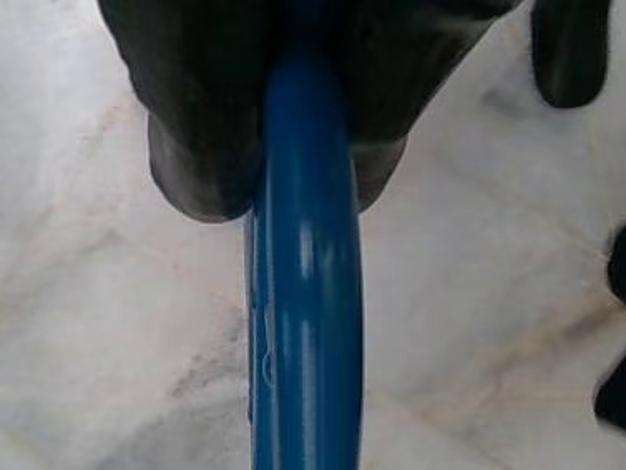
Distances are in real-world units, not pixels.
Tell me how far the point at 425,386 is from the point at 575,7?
0.367m

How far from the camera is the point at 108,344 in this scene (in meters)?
0.641

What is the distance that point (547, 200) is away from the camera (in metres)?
0.648

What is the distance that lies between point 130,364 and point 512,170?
0.414 m

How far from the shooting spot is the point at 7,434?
644mm

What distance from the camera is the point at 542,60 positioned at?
23.77 inches

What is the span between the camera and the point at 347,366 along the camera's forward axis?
0.063 metres

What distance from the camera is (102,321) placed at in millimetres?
638

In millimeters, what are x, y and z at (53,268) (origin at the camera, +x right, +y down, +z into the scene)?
(-253, 32, 628)

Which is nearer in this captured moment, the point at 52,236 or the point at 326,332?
the point at 326,332

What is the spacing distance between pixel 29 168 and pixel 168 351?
22.2 centimetres

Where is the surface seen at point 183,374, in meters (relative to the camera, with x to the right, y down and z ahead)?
(-0.129, 0.138, 0.649)

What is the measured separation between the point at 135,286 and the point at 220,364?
0.372 ft

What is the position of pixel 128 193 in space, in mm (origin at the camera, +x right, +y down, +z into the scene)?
(-177, -40, 624)

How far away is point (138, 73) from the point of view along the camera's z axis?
0.071 m

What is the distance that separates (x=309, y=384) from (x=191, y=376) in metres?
0.613

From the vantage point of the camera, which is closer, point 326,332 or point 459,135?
point 326,332

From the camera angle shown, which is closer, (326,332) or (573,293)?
(326,332)

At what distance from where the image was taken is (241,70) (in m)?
0.065

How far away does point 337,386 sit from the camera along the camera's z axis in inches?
2.47
